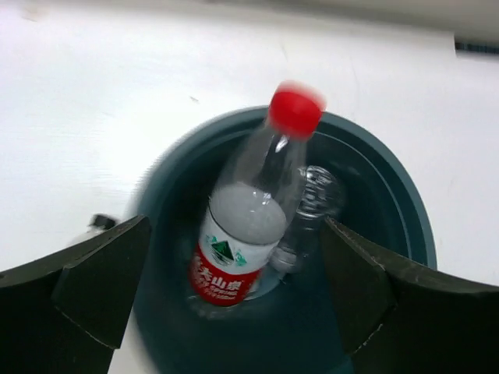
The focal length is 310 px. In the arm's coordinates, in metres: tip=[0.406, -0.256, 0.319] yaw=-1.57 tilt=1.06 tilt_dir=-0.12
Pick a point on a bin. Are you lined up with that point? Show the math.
Bin: at (394, 187)
Spot straight below the gripper: (213, 229)
Offset right in the picture ~ 0.138 m
Offset up in the picture ~ 0.034 m
Picture right, in the arm's axes = (cos(yaw), sin(yaw)) = (cos(-1.57), sin(-1.57)) = (0.001, -1.000)
Picture up, in the arm's axes = (-sin(yaw), cos(yaw)) = (1.000, 0.001)
Move = offset right * picture right + offset up * picture up = 0.138 * (0.001, -1.000) + 0.034 * (1.000, 0.001) = (0.034, -0.138) m
New position = tip + move = (0.406, -0.256) + (0.034, -0.138) = (0.440, -0.394) m
Length of the move = sqrt(0.034**2 + (-0.138)**2) = 0.142 m
Lined up (within 0.02 m)? 0.142 >= 0.02, so no
